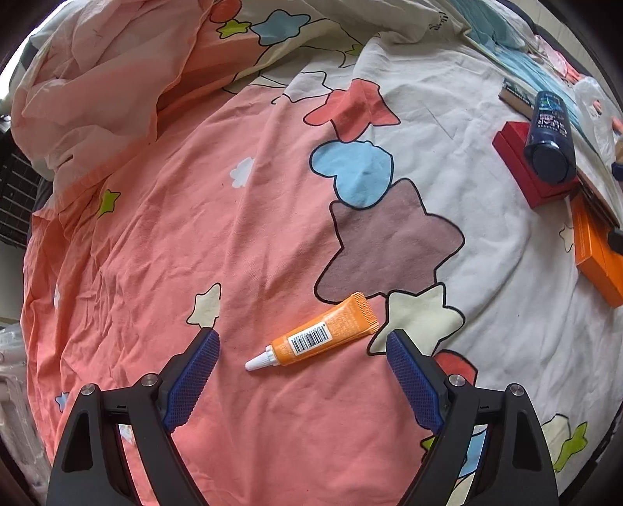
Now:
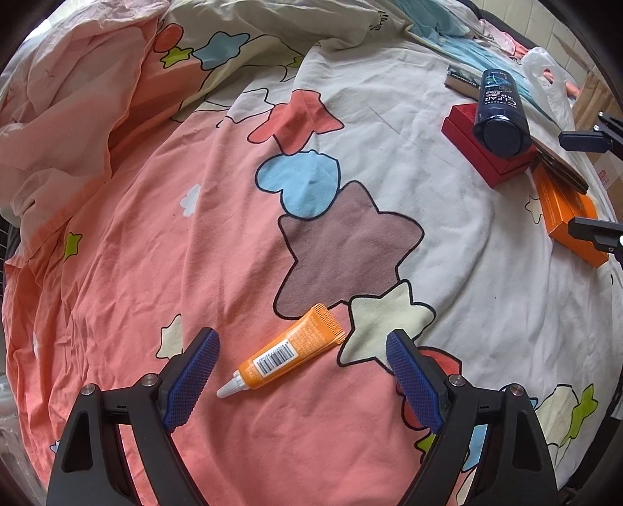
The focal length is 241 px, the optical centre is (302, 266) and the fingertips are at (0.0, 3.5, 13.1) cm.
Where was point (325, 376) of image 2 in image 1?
[353, 362]
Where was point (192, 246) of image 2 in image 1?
[241, 218]
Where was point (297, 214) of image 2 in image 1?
[349, 202]
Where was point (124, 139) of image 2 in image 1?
[172, 104]
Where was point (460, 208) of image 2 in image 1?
[500, 223]
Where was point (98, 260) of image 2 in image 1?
[137, 220]
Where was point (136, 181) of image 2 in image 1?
[183, 147]
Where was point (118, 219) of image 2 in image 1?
[162, 182]
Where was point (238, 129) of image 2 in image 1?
[294, 109]
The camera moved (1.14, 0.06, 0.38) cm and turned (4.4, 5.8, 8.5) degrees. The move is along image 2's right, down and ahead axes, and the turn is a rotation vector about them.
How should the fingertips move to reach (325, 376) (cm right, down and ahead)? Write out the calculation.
In image 1: (353, 362)
Lens distortion: too large to triangulate
Depth by eye ≈ 11.5 cm
Right of the camera ≈ 1.2 cm
Down from the camera ≈ 5.7 cm
From the fingertips = (right, down, depth) - fingertips = (1.2, 5.7, 11.5) - (0.0, 3.5, 13.1) = (1.2, 2.2, -1.6) cm
Between the fingers? maybe
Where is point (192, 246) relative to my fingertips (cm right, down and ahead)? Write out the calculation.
In image 1: (241, 218)
Lens distortion: too large to triangulate
Depth by eye ≈ 13.6 cm
Right of the camera ≈ -6.7 cm
Down from the camera ≈ -1.2 cm
From the fingertips = (right, down, depth) - fingertips = (-6.7, -1.2, 13.6) - (0.0, 3.5, 13.1) = (-6.7, -4.7, 0.5) cm
Between the fingers? no
